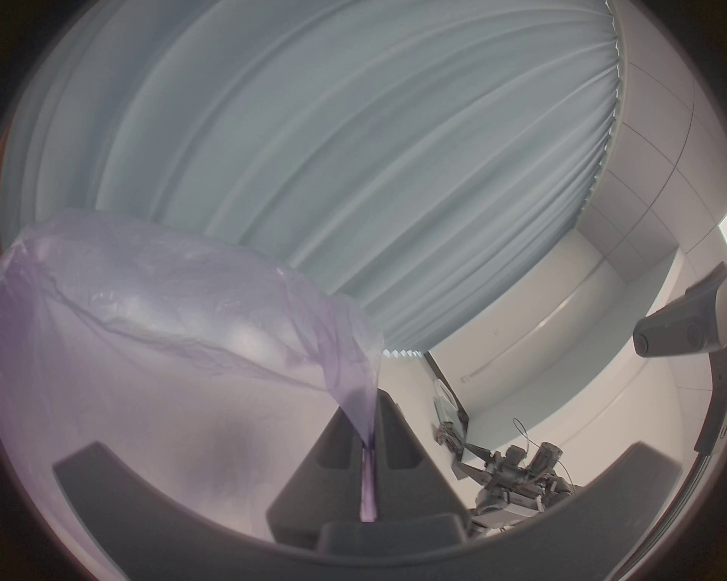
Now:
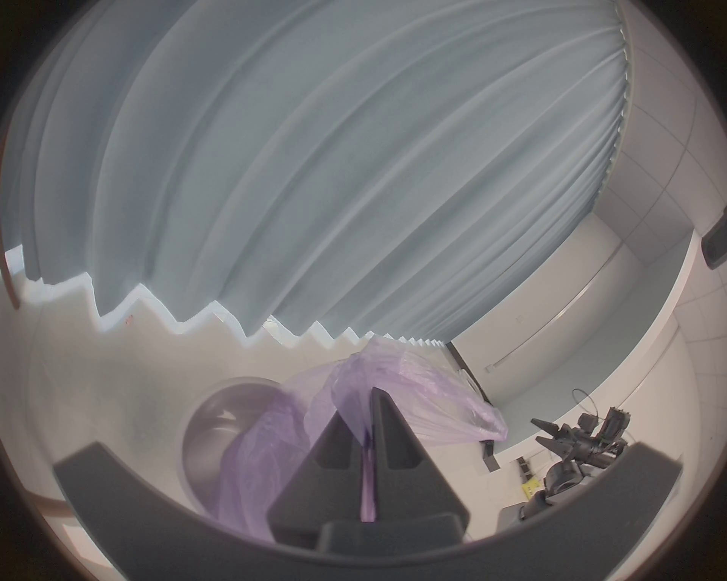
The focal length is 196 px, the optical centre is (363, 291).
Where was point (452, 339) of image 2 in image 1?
[430, 349]
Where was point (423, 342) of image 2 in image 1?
[398, 353]
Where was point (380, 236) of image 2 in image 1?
[336, 267]
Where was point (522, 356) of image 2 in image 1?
[498, 368]
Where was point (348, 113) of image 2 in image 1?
[301, 160]
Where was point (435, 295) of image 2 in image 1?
[404, 312]
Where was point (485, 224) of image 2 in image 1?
[450, 249]
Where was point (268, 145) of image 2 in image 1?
[223, 204]
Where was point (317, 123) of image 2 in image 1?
[268, 177]
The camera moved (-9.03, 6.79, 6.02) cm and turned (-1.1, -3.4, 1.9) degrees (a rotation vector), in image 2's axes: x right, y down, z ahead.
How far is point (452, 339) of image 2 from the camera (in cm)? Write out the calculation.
In image 1: (430, 349)
Lens distortion: small
Corrected for the turn = (430, 349) rotated by (1.1, 3.4, -1.9) degrees = (445, 344)
Parallax in x = 445 − 452 = -7 px, too small to triangulate
Depth by eye ≈ 217.8 cm
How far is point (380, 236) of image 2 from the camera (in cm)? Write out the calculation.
In image 1: (336, 267)
Lens distortion: small
Corrected for the turn = (336, 267) rotated by (1.1, 3.4, -1.9) degrees = (347, 264)
Parallax in x = 347 − 380 = -33 px
Pixels from centre = 347 − 363 = -16 px
Depth = (focal length × move right − pixels from centre × move ahead) ÷ parallax = (196 × (-9.03) − (-16) × 6.02) ÷ (-33) = (-1769.88 − (-96.32)) ÷ (-33) = -1673.56 ÷ (-33) = 50.7 cm
